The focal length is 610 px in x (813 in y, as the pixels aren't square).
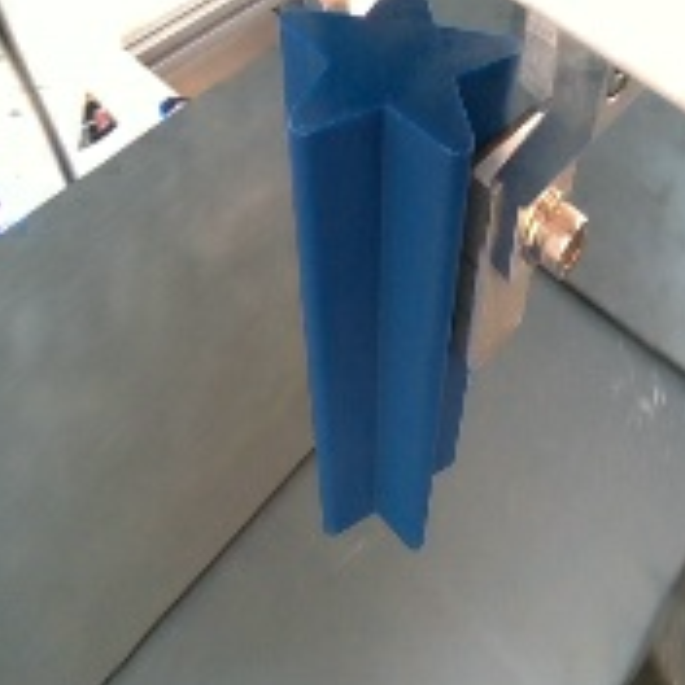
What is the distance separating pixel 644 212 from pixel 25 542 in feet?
1.66

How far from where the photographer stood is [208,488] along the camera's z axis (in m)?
0.43

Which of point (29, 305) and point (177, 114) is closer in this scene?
point (29, 305)

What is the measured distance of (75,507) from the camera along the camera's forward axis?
389 mm

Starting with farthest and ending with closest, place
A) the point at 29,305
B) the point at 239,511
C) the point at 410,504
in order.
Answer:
the point at 239,511, the point at 29,305, the point at 410,504

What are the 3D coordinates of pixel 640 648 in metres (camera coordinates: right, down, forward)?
(0.200, 0.154, 0.384)

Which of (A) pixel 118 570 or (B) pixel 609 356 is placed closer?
(A) pixel 118 570

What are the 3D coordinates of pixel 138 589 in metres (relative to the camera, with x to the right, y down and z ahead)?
(-0.135, 0.123, 0.406)

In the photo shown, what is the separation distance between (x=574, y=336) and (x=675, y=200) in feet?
0.39

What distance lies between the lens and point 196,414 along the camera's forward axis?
0.43 meters

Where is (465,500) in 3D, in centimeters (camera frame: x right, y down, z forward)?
(9.3, 9.0, 45.2)

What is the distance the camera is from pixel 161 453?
0.42 m

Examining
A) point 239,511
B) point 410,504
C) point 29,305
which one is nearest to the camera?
point 410,504

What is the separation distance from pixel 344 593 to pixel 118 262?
0.733 feet

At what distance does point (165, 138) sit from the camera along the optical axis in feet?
1.39

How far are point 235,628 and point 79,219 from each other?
0.22 metres

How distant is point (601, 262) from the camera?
0.54 meters

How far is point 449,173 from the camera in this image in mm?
102

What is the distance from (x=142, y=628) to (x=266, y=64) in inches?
12.27

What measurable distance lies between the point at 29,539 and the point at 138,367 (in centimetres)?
10.1

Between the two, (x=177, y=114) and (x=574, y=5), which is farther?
(x=177, y=114)

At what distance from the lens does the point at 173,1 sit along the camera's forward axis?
0.91 m

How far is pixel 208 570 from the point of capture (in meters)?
0.44
